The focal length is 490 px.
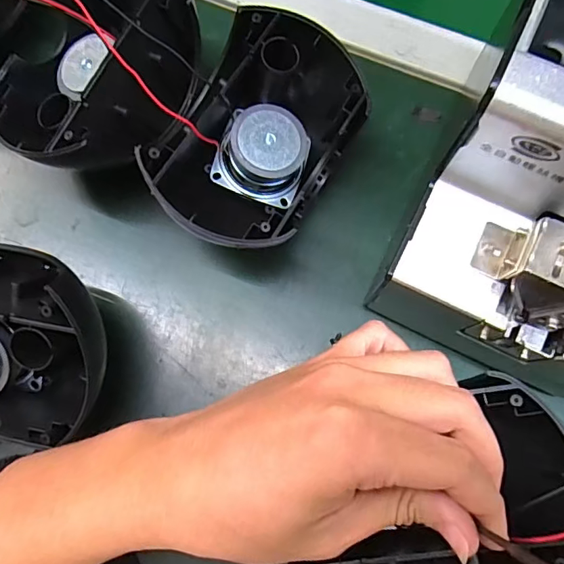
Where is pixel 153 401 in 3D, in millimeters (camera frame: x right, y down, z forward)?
(-75, 70, 286)

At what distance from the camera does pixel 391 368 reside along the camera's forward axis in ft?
0.635

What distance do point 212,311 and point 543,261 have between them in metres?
0.181

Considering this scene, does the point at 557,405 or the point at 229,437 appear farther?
the point at 557,405

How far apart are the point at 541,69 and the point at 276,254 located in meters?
0.176

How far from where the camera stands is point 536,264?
198 millimetres

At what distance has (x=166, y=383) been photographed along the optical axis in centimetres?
28.9

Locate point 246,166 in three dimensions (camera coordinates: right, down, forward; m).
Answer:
(-0.019, -0.063, 0.269)

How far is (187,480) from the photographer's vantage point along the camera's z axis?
0.177m

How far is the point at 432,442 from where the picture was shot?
166mm

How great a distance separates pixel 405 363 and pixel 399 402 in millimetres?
26

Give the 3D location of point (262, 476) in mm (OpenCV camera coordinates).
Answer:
(-7, 65, 163)

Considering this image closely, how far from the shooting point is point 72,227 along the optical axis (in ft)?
1.022

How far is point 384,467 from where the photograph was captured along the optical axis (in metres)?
0.156

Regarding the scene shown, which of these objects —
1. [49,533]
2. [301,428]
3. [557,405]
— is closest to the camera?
[301,428]

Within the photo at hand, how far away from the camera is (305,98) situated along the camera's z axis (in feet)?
0.983

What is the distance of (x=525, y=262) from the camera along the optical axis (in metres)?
0.201

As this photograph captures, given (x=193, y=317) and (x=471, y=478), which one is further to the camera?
(x=193, y=317)

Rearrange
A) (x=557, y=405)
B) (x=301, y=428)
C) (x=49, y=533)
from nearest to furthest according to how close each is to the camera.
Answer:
(x=301, y=428) → (x=49, y=533) → (x=557, y=405)

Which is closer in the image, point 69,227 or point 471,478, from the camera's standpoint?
point 471,478

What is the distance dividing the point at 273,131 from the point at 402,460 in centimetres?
18.7

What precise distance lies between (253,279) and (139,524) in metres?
0.157

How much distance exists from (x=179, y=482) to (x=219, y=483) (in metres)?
0.017
